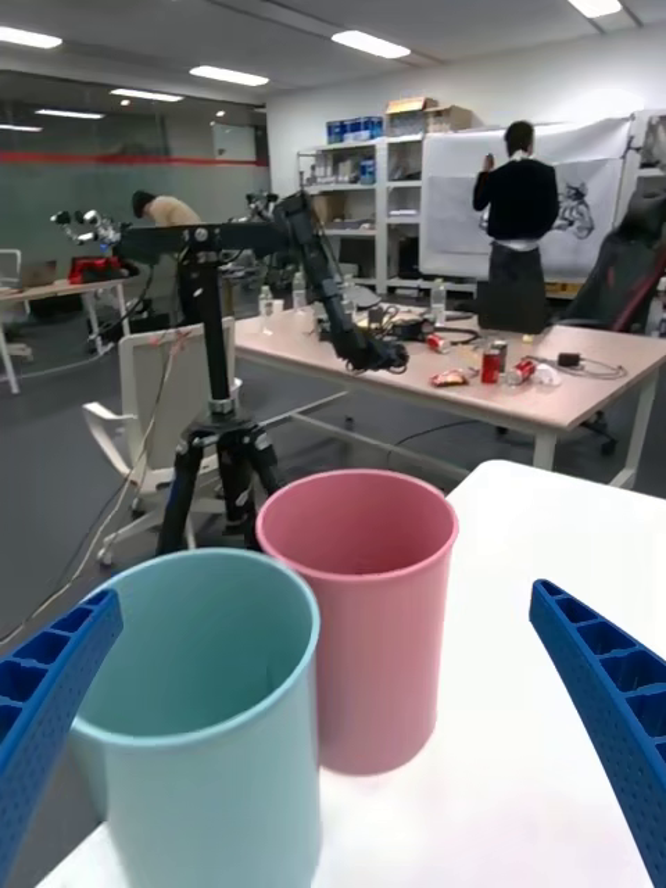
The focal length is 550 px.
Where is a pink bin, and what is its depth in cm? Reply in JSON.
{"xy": [364, 611], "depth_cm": 38.7}
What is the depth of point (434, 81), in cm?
647.4
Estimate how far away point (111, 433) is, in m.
2.122
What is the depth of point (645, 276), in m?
2.599
